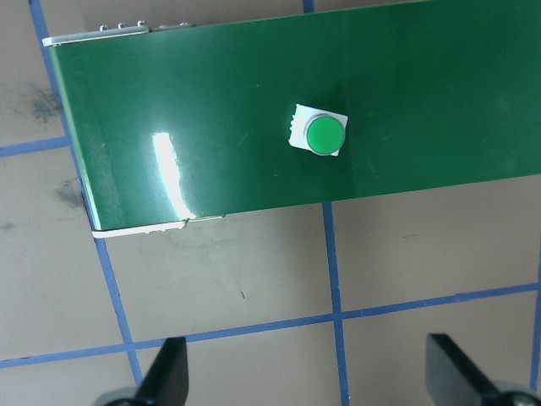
Estimate the real-world distance between the spot at pixel (108,240) and the spot at pixel (221,375). [inches] A rough figure will do. Leave out the unit. Answer: 8
Looking at this photo, what's the depth of the spot at pixel (157,21), in inches? A rough figure will do. Leave out the unit. Answer: 14
how far between the spot at pixel (220,34) and the spot at pixel (196,294)
[inches] A rough figure will do. Leave out the unit. Answer: 11
nearer the camera? the spot at pixel (108,240) or the spot at pixel (297,44) Answer: spot at pixel (297,44)
